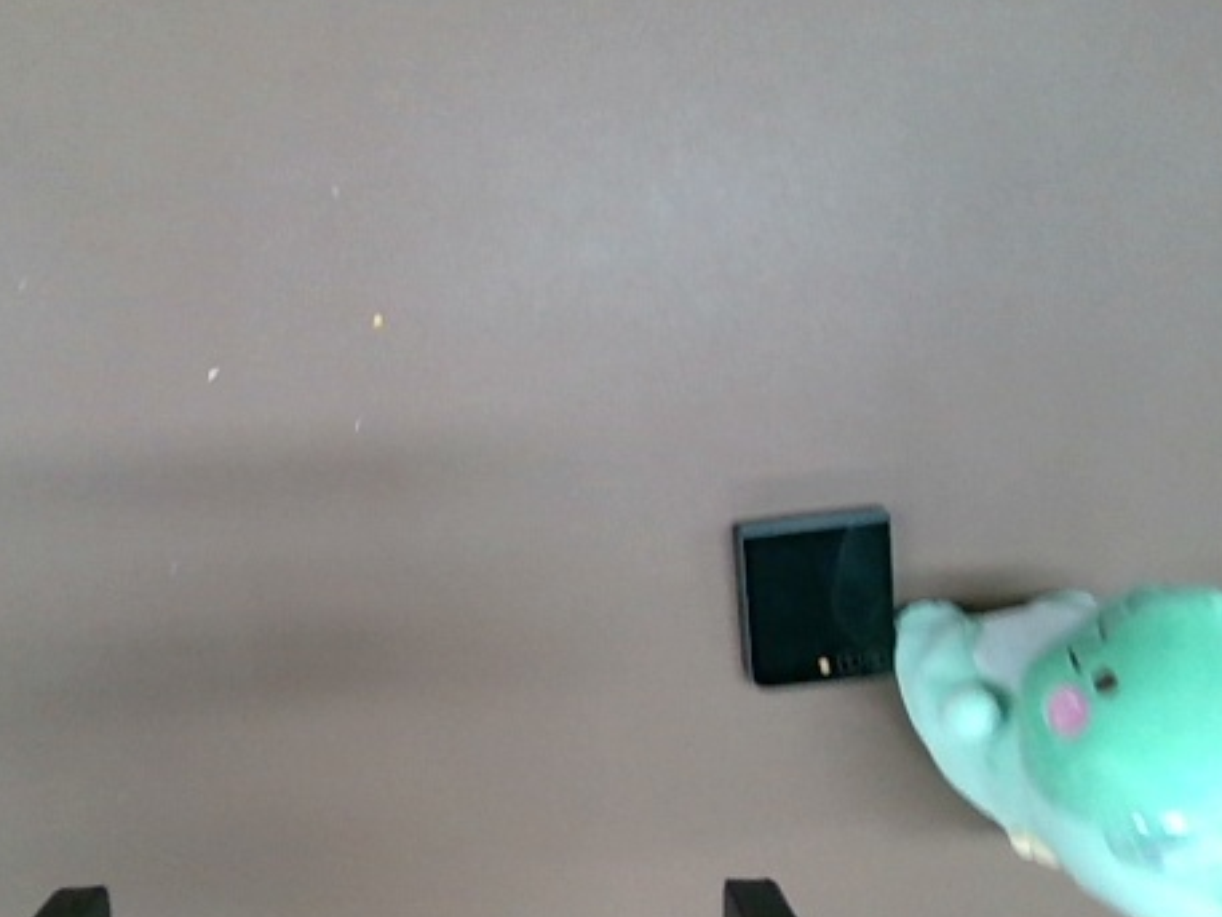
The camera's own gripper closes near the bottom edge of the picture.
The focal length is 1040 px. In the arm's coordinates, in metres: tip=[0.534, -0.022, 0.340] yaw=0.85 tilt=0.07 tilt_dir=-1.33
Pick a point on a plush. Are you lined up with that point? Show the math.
Plush: pixel (1143, 736)
Spot straight below the gripper: (488, 524)
Error right in the image ≈ 0.224 m
Error up in the image ≈ -0.044 m
Image right, in the arm's axes = (cos(yaw), sin(yaw)) = (cos(0.85), sin(0.85)) = (0.660, 0.751)
Image up, in the arm's axes = (-sin(yaw), cos(yaw)) = (-0.751, 0.660)
Move = error right * image right + error up * image up = 0.224 * (0.660, 0.751) + (-0.044) * (-0.751, 0.660) = (0.181, 0.139) m
Goal = tip + move = (0.534, -0.022) + (0.181, 0.139) = (0.715, 0.117) m
Distance to move = sqrt(0.181^2 + 0.139^2) = 0.228 m
Lined up (within 0.02 m)? 0.228 >= 0.02, so no
